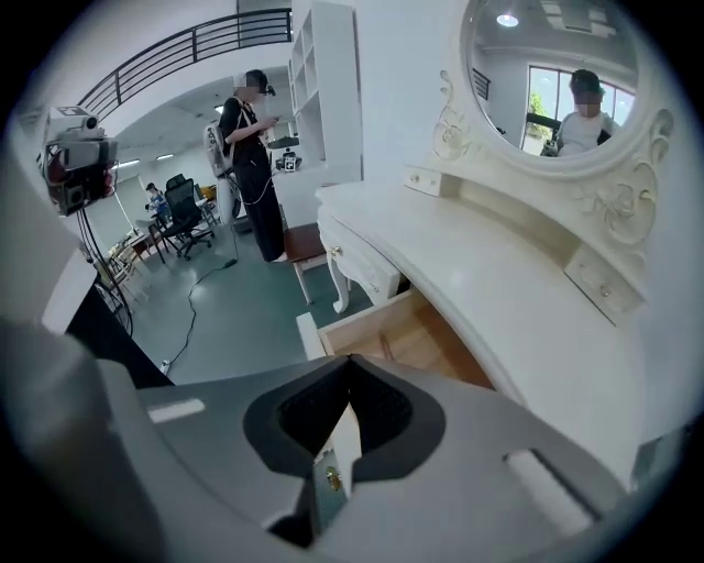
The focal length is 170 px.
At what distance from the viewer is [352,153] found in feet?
3.404

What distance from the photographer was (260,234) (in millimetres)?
1406

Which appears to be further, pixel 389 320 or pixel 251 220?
pixel 251 220

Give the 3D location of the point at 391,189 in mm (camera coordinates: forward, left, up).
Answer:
(544, -142, 317)

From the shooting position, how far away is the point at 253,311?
1221 mm

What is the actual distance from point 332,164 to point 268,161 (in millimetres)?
592

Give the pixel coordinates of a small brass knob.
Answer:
(334,482)

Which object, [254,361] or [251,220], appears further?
[251,220]

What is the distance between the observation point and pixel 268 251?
1536 millimetres

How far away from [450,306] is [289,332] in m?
1.098

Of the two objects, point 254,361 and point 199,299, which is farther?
point 199,299

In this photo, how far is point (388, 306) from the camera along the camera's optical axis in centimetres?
27.8

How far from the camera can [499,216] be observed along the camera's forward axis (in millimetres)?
370

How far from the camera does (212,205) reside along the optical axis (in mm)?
3021

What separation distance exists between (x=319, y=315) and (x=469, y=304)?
3.538ft

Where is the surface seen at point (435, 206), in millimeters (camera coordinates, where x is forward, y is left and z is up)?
(424, -239, 206)

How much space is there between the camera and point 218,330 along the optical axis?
1.101 m

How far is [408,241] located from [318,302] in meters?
1.047
